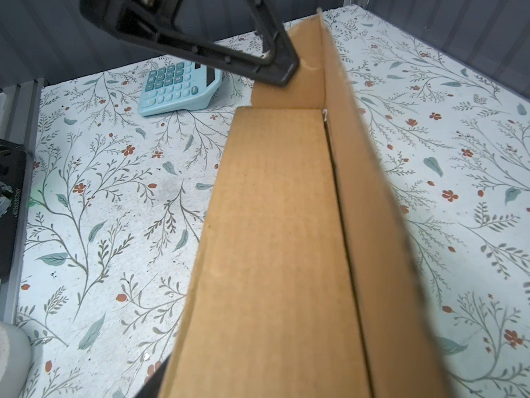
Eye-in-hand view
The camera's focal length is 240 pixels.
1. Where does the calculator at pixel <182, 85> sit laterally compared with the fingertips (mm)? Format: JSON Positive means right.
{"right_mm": -151}
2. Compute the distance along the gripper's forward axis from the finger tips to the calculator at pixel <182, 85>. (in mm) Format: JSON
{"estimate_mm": 380}
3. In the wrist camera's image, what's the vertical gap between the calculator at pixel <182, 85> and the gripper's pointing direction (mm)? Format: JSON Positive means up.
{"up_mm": 79}
